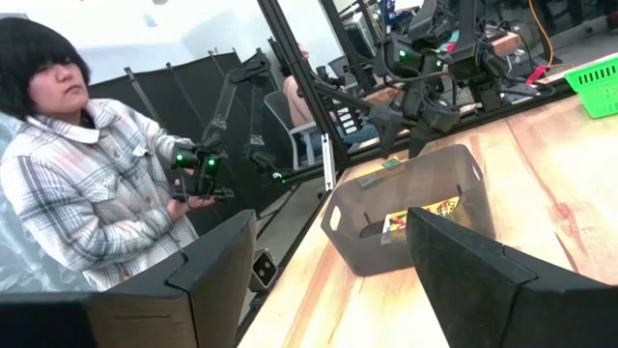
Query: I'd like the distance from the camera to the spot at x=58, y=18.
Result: Roughly 222.3 cm
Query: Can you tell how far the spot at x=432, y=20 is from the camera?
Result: Roughly 52.5 cm
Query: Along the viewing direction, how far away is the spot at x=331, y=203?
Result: Roughly 44.6 cm
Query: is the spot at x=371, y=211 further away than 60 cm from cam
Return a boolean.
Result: False
